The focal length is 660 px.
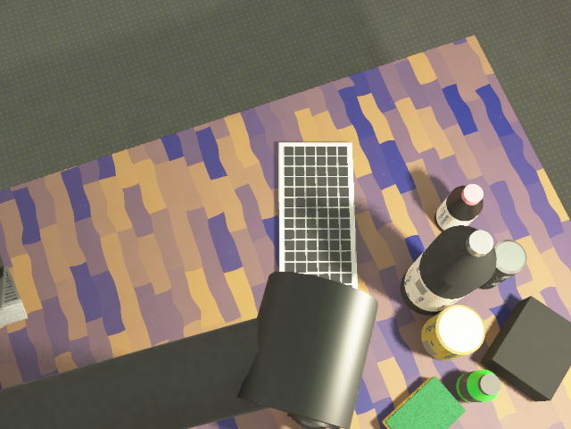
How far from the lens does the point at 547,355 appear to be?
1012 mm

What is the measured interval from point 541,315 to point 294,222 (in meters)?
0.421

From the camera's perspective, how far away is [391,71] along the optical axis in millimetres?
1224

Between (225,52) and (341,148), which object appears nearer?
(341,148)

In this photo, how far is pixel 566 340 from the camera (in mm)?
1019

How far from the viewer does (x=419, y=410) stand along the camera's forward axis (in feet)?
3.311

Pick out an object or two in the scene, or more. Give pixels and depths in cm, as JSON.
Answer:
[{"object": "sponge", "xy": [426, 408], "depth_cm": 101.0}]

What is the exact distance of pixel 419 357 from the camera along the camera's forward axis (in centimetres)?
107.1

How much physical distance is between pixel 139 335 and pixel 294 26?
4.548 feet

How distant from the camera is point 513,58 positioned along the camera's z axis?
7.016 ft

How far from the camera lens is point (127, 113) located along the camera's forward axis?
81.25 inches

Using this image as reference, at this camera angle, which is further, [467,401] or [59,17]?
[59,17]

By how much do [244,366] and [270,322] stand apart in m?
0.032

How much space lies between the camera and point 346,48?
214.1cm

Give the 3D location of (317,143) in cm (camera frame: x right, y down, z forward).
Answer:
(5.6, -12.6, 116.4)

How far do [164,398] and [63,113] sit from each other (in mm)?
1808

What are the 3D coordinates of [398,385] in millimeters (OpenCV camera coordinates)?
(182, 275, 1058)

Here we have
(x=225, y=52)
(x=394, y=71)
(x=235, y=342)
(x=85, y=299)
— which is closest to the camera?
(x=235, y=342)
